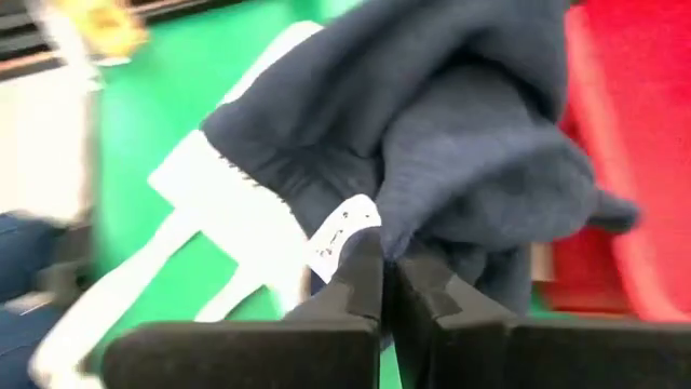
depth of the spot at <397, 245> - 9.3 cm.
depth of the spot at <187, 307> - 43.4 cm.
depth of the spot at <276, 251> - 44.8 cm.
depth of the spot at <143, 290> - 44.6 cm.
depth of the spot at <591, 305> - 31.4 cm.
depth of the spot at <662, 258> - 39.8 cm.
